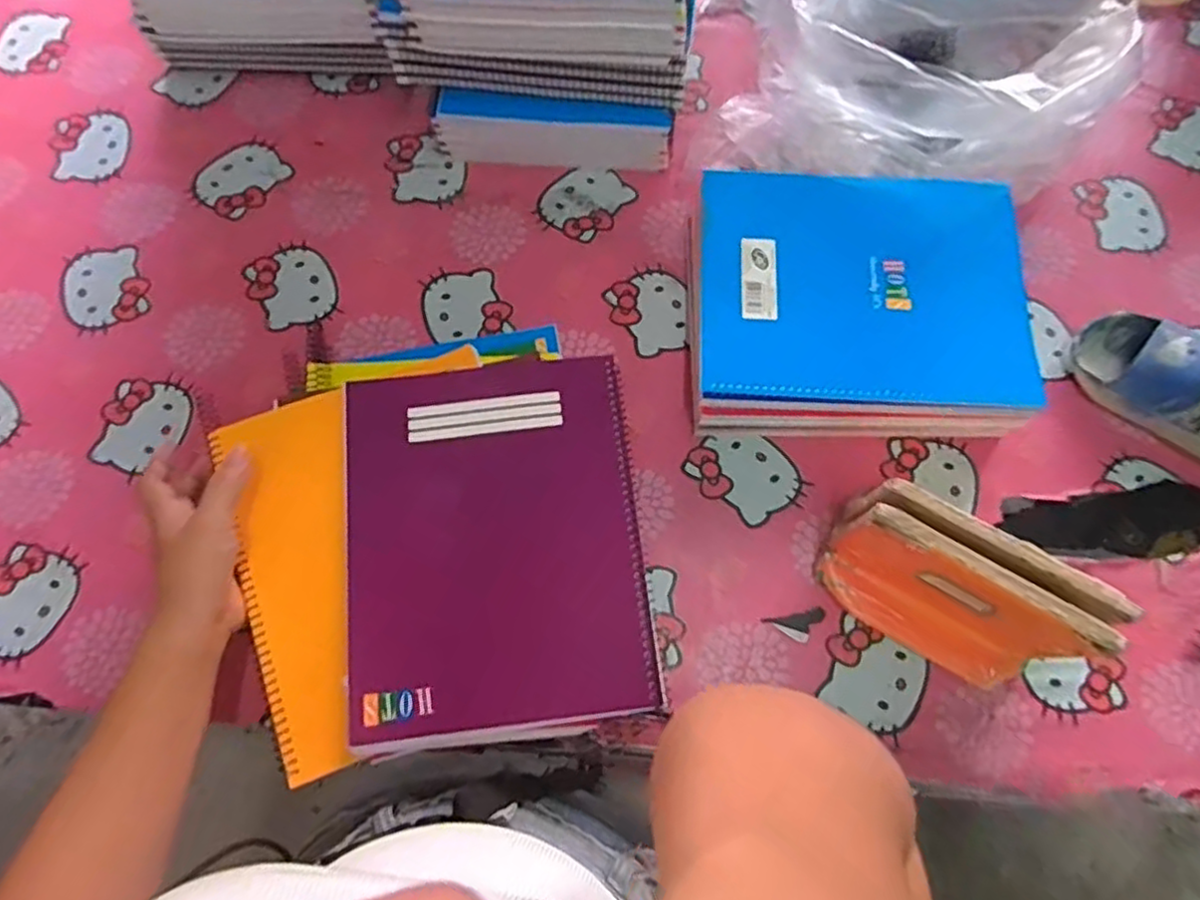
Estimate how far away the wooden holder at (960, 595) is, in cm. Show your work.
Edges: (845, 506), (1125, 649)
Physical span ≈ 21.2 cm
Span in pixels = √((1125 − 845)² + (649 − 506)²) = 314 px
Focal length ≈ 680 px
Distance = focal length × physical span / span in pixels = 680 × 21.2 / 314 = 45.9 cm
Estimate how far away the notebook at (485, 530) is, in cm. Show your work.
Edges: (513, 360), (513, 733)
Physical span ≈ 25.7 cm
Span in pixels = 733 − 360 = 373 px
Distance = focal length × physical span / span in pixels = 680 × 25.7 / 373 = 46.9 cm
